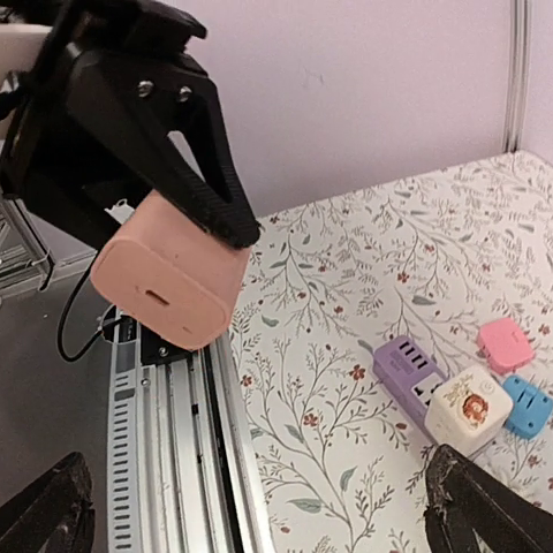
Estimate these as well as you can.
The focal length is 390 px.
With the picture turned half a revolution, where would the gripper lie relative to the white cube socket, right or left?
Right
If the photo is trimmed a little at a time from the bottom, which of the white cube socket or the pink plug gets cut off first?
The white cube socket
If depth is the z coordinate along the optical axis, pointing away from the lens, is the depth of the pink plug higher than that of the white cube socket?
No
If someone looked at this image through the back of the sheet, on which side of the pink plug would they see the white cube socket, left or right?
Left
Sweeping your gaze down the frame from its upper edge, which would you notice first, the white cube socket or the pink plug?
The pink plug
